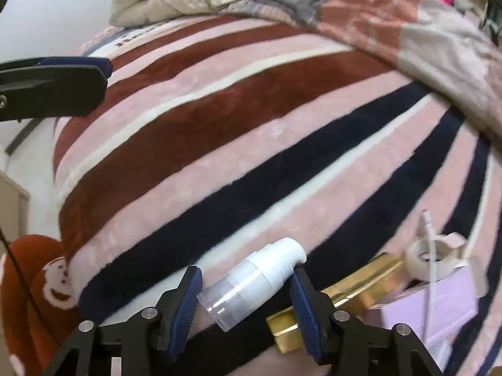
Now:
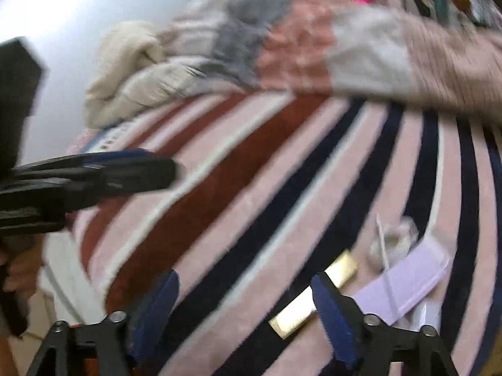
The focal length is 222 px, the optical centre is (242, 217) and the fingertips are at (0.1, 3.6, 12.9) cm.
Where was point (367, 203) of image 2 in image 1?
[416, 193]
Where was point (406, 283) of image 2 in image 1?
[443, 310]
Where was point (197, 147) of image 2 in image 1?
[225, 58]
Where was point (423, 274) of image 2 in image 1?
[460, 305]
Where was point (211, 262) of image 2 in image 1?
[203, 193]
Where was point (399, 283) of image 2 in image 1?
[437, 307]
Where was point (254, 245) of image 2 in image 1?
[270, 189]
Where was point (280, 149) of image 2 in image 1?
[329, 91]
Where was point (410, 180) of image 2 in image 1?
[459, 191]
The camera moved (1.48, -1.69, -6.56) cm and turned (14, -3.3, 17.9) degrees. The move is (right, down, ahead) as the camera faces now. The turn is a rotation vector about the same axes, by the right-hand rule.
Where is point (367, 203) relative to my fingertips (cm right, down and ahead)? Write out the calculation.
In image 1: (416, 193)
Lens distortion: too large to triangulate
Depth by eye ≈ 20.5 cm
Right of the camera ≈ 13.1 cm
Down from the camera ≈ -1.5 cm
From the fingertips = (right, down, depth) − fingertips = (13.1, -1.5, 20.5) − (0.1, 3.6, 12.9) = (13.0, -5.1, 7.6) cm
Would the fingertips close on that exact spot? no
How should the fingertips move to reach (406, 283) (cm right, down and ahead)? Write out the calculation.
In image 1: (443, 310)
Lens distortion: too large to triangulate
Depth by eye ≈ 12.8 cm
Right of the camera ≈ 12.4 cm
Down from the camera ≈ 5.0 cm
From the fingertips = (right, down, depth) − fingertips = (12.4, 5.0, 12.8) − (0.1, 3.6, 12.9) = (12.3, 1.4, -0.1) cm
Would the fingertips close on that exact spot? no
